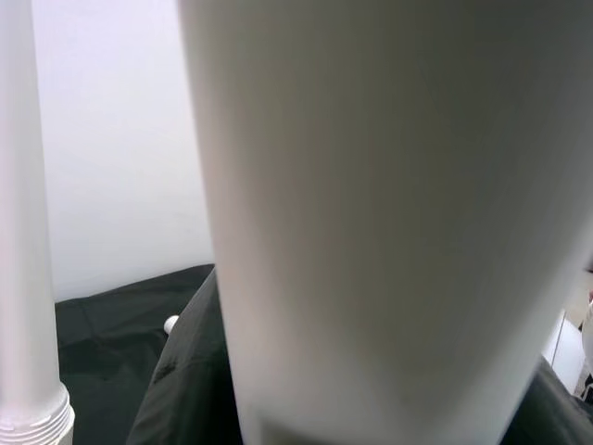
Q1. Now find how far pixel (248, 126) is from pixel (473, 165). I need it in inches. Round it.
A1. approx. 1in

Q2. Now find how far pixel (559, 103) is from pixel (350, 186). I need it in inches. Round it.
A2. approx. 1in

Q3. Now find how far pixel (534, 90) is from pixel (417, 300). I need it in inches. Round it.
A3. approx. 1in

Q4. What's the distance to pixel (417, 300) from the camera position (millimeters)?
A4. approx. 51mm

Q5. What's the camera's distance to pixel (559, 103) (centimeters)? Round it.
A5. approx. 4cm

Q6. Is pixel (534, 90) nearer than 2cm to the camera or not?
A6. no

